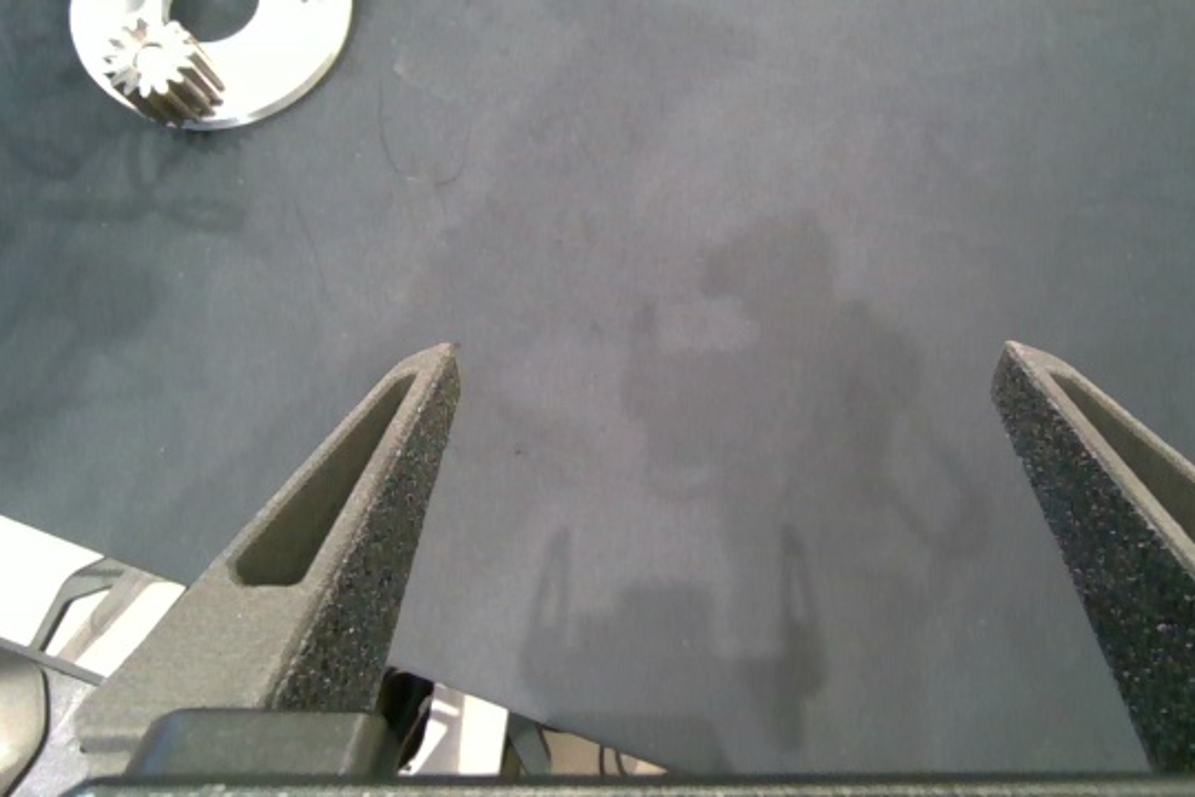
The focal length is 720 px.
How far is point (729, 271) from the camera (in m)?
0.350
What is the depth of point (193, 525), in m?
0.322
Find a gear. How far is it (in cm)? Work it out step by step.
Location: (160, 74)
Edges: (132, 106), (196, 42)
Apparent size = √((196 − 132)² + (106 − 42)²) = 91 px
Real size ≈ 4.4 cm
Distance from the camera = focal length × real size ÷ apparent size = 720 × 4.4 ÷ 91 = 34.8 cm
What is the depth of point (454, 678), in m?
0.309
